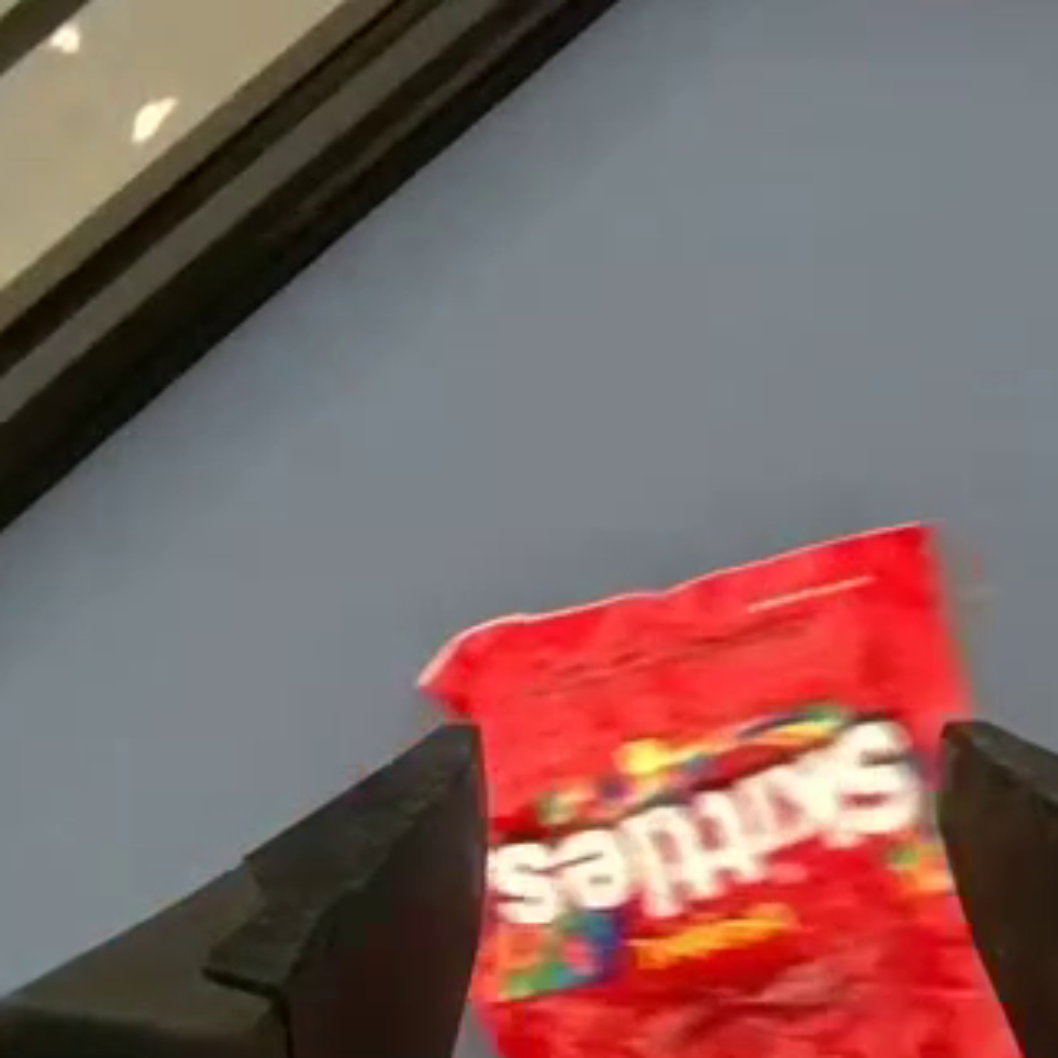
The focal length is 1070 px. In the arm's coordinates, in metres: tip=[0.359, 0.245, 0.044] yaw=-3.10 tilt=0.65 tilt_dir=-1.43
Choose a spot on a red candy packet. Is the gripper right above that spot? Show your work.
Red candy packet: pixel (730, 990)
Where the gripper would land: (710, 821)
Gap right in the picture: about 0.002 m
Gap up in the picture: about -0.021 m
Picture right, in the arm's axes = (cos(yaw), sin(yaw)) = (cos(-3.10), sin(-3.10)) = (-0.999, -0.042)
Picture up, in the arm's axes = (-sin(yaw), cos(yaw)) = (0.042, -0.999)
Move = gap right * picture right + gap up * picture up = 0.002 * (-0.999, -0.042) + (-0.021) * (0.042, -0.999) = (-0.003, 0.021) m
Target = tip + move = (0.359, 0.245) + (-0.003, 0.021) = (0.356, 0.266) m
Length of the move = sqrt((-0.003)^2 + 0.021^2) = 0.021 m
Lined up (within 0.02 m)? 0.021 >= 0.02, so no
